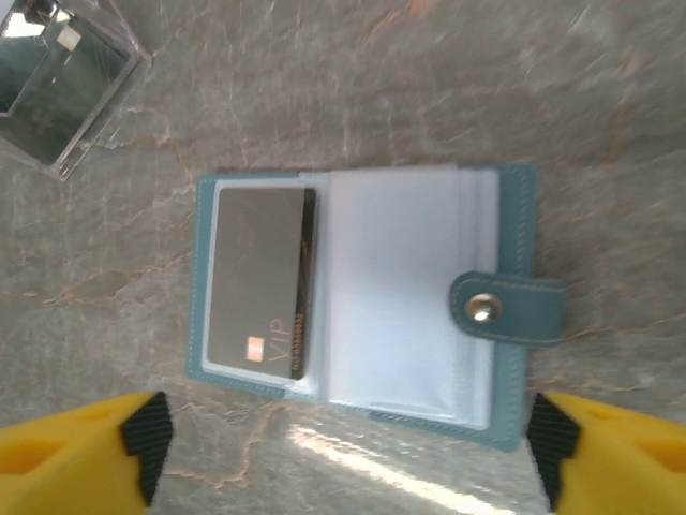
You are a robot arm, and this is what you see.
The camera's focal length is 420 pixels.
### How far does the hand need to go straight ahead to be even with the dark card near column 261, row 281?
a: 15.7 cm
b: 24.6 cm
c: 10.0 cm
c

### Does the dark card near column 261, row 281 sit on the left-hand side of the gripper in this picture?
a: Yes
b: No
a

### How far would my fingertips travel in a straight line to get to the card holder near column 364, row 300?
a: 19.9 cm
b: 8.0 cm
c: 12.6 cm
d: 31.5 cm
b

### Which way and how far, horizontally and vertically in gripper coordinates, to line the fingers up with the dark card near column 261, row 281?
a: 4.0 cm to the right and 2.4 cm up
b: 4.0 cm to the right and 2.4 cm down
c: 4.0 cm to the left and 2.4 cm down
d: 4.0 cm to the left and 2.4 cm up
c

